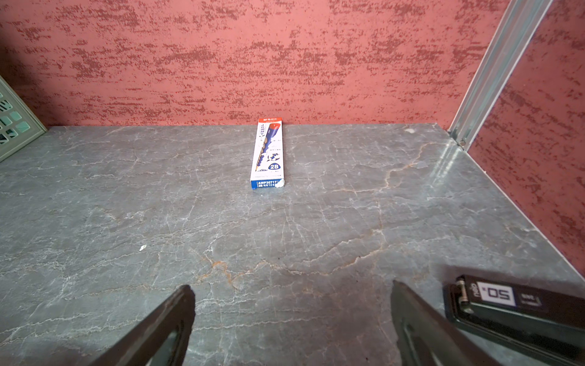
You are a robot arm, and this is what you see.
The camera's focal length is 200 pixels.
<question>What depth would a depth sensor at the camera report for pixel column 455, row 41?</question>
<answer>0.343 m</answer>
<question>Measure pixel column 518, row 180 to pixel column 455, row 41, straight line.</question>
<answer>0.232 m</answer>
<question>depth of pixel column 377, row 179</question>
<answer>0.303 m</answer>
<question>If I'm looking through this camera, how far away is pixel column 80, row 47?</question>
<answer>0.402 m</answer>
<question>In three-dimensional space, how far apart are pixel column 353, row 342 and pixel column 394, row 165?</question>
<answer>0.241 m</answer>
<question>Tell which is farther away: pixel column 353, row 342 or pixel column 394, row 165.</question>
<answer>Pixel column 394, row 165</answer>
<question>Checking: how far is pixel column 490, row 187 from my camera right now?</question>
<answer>0.280 m</answer>
